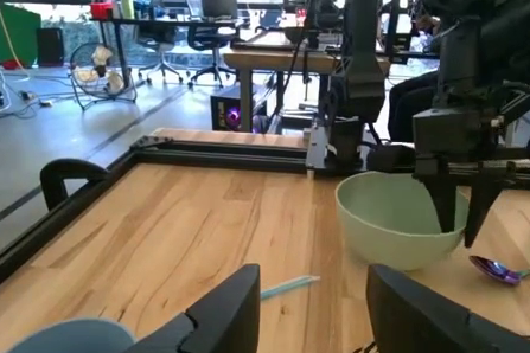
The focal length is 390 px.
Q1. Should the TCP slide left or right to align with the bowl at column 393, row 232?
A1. Going by the photo, right.

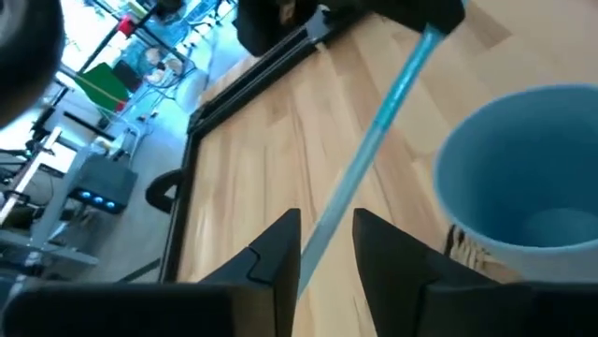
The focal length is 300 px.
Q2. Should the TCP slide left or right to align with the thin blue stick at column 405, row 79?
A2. Going by the photo, right.

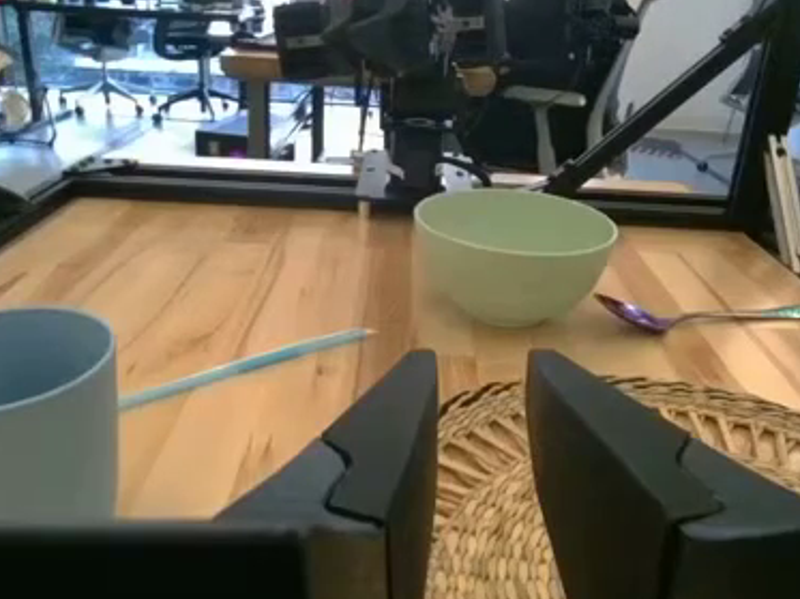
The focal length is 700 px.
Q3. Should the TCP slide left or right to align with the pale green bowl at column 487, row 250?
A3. Going by the photo, right.

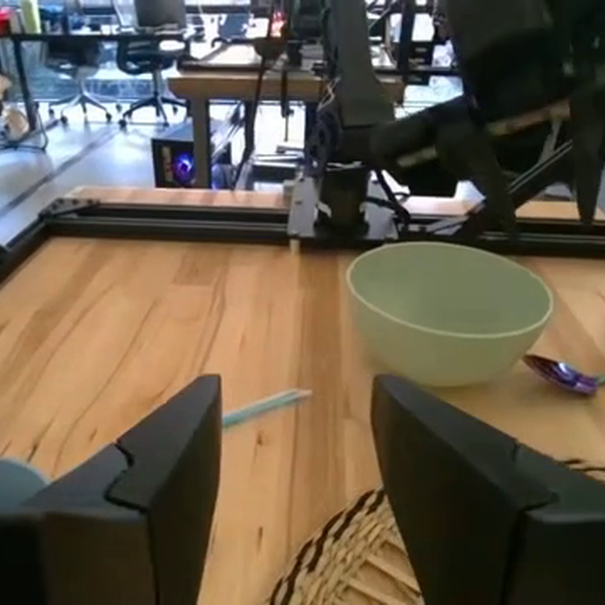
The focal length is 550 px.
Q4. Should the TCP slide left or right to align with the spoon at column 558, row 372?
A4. Going by the photo, right.

